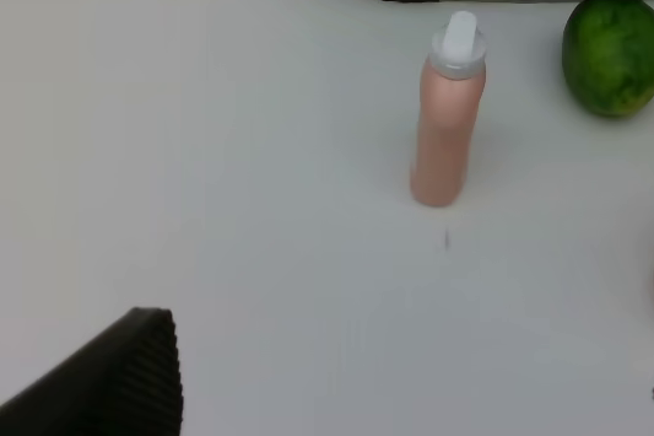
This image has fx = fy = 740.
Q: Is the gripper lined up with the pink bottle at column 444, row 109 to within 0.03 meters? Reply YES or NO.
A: NO
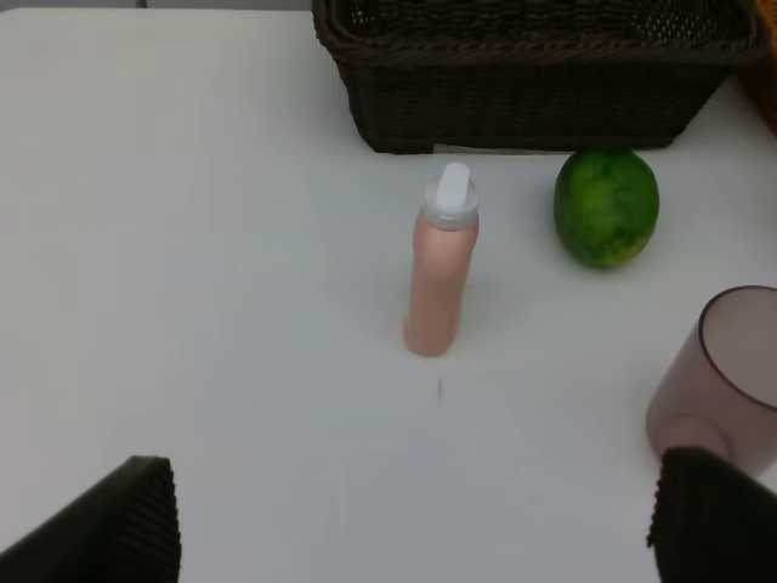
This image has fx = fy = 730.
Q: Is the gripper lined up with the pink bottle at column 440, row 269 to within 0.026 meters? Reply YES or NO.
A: NO
